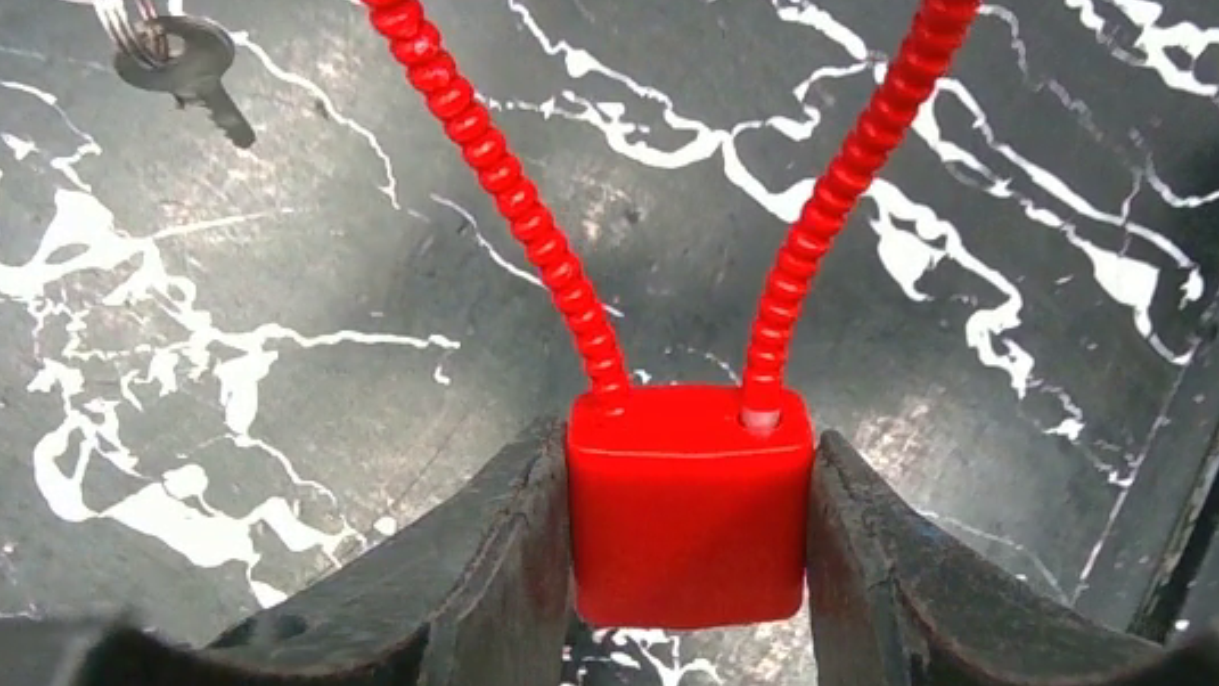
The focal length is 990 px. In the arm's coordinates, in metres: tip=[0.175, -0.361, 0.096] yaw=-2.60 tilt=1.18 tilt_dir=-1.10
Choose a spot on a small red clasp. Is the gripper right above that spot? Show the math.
Small red clasp: pixel (686, 486)
Spot straight below the gripper: (691, 447)
Error right in the image ≈ -0.004 m
Error up in the image ≈ -0.008 m
Image right, in the arm's axes = (cos(yaw), sin(yaw)) = (cos(-2.60), sin(-2.60)) = (-0.857, -0.516)
Image up, in the arm's axes = (-sin(yaw), cos(yaw)) = (0.516, -0.857)
Move = error right × image right + error up × image up = -0.004 × (-0.857, -0.516) + (-0.008) × (0.516, -0.857) = (-0.001, 0.009) m
Goal = tip + move = (0.175, -0.361) + (-0.001, 0.009) = (0.174, -0.352) m
Length of the move = √((-0.001)² + 0.009²) = 0.009 m
Lined up (within 0.02 m)? 0.009 < 0.02, so yes
